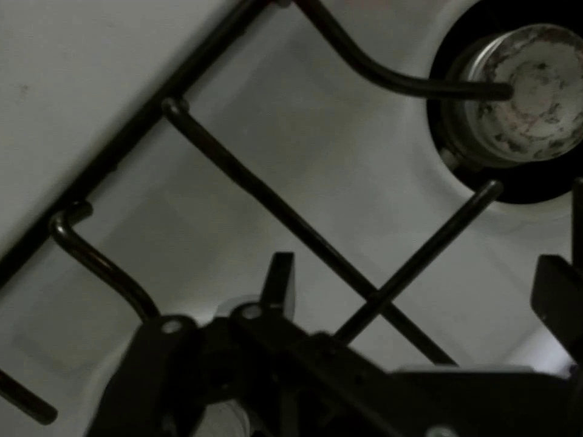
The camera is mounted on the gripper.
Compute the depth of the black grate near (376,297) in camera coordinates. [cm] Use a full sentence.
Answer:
The camera sees the black grate near (376,297) at a depth of 17.1 centimeters.
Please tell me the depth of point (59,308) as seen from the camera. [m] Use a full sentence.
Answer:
The camera sees point (59,308) at a depth of 0.216 meters.
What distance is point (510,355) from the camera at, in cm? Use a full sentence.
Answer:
In this image, the depth of point (510,355) is roughly 23.8 centimeters.
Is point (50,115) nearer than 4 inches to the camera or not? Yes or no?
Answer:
No
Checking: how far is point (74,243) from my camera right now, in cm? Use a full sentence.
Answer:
Looking through the camera, point (74,243) is about 16.0 centimeters away.
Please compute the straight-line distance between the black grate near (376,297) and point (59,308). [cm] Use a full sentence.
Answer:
The straight-line distance between the black grate near (376,297) and point (59,308) is 14.7 centimeters.
